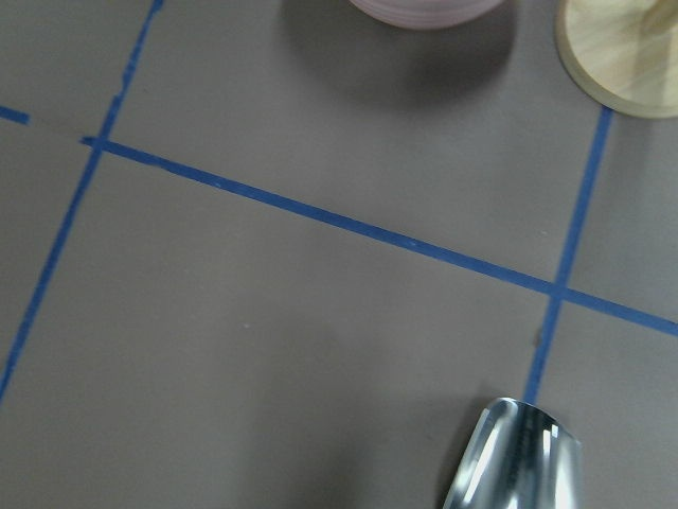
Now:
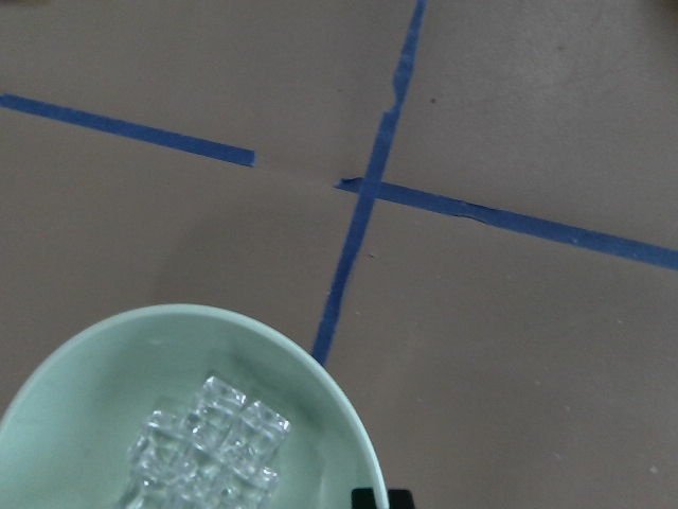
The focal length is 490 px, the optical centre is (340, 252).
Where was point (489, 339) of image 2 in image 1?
[162, 242]
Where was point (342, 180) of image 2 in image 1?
[82, 137]
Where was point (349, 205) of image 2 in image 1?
[85, 154]
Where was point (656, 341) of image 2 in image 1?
[258, 245]
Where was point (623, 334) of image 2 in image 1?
[240, 240]
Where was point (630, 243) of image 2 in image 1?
[251, 185]
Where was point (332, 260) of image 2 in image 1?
[70, 189]
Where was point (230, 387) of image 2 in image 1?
out of view
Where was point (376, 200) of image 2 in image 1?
[103, 152]
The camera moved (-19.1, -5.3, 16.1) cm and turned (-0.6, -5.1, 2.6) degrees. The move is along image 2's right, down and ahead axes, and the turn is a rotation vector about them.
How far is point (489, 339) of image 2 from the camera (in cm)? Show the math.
Same point in image 1: (162, 242)
Lens distortion: small
Corrected for the turn = (162, 242) rotated by (0.6, 5.1, -2.6) degrees = (210, 244)
Parallax in x = 210 - 489 = -279 px
Pixels from centre = 210 - 340 = -130 px
Depth = (focal length * move right - pixels from centre * move ahead) / parallax = (490 * (-19.1) - (-130) * 16.1) / (-279) = (-9359 - (-2093)) / (-279) = -7266 / (-279) = 26.0 cm
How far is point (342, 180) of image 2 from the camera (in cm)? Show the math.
Same point in image 1: (82, 137)
Lens distortion: small
Corrected for the turn = (82, 137) rotated by (0.6, 5.1, -2.6) degrees = (130, 147)
Parallax in x = 130 - 342 = -212 px
Pixels from centre = 130 - 340 = -210 px
Depth = (focal length * move right - pixels from centre * move ahead) / parallax = (490 * (-19.1) - (-210) * 16.1) / (-212) = (-9359 - (-3381)) / (-212) = -5978 / (-212) = 28.2 cm
